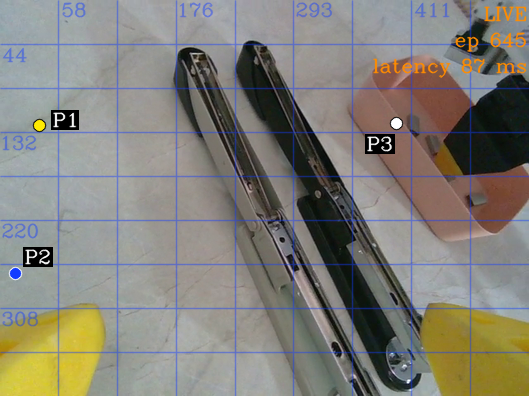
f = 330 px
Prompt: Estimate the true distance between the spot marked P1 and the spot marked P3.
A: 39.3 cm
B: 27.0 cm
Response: B

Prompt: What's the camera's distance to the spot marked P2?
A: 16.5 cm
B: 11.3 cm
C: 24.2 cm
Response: A

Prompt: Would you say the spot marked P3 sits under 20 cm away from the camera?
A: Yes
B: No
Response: B

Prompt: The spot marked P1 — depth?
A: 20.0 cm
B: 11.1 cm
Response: A

